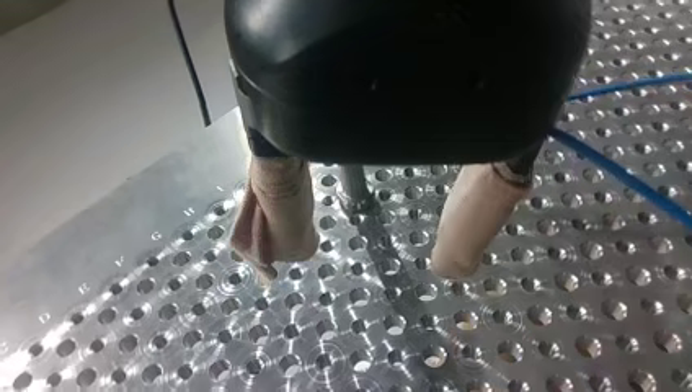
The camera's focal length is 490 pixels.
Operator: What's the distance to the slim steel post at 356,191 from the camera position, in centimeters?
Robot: 23.3
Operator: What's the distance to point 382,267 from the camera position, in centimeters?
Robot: 21.7
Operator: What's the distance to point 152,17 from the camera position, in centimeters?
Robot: 163.8
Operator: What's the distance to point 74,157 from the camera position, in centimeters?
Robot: 120.0
